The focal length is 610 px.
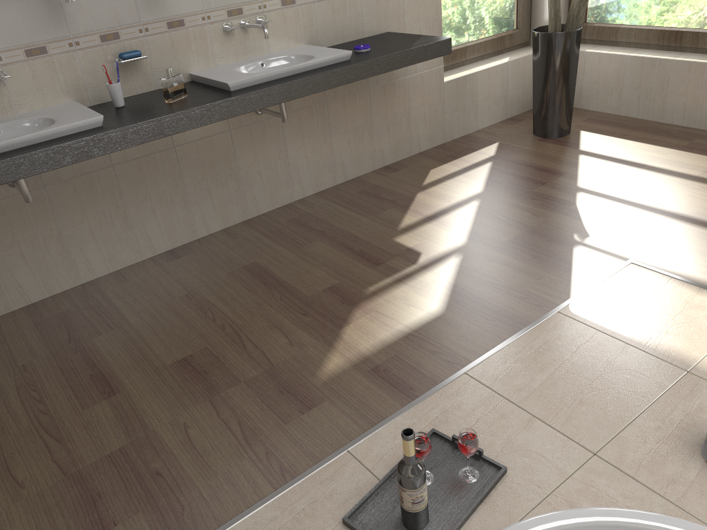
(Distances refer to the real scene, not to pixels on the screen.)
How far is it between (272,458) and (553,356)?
1.00m

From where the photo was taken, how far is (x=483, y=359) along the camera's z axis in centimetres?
211

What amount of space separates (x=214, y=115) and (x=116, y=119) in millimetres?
378

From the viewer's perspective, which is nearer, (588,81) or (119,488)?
(119,488)

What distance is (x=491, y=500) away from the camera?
1614mm

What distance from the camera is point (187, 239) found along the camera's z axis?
316 cm

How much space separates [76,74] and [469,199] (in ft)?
6.44

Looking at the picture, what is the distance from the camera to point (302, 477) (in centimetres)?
174

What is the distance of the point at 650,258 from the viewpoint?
2.56m

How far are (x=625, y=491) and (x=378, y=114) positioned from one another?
2.60 meters

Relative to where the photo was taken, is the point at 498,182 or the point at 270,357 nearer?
the point at 270,357

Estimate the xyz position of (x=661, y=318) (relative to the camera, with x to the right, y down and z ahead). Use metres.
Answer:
(1.11, 0.19, 2.20)

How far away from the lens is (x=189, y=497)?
1729 mm

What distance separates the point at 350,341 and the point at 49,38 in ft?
5.67

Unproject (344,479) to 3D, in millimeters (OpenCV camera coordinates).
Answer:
(-24, 605, 1727)

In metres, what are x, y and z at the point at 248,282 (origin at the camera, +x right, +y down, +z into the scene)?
(-0.47, 0.08, 2.75)

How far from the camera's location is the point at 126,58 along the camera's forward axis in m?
2.61

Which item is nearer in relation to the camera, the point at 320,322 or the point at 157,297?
the point at 320,322

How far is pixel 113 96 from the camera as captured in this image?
2547 millimetres

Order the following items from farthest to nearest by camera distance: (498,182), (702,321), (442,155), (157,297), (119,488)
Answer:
1. (442,155)
2. (498,182)
3. (157,297)
4. (702,321)
5. (119,488)

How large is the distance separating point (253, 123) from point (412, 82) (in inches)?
43.6

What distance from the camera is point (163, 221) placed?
120 inches

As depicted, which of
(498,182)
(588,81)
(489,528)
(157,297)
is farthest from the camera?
(588,81)
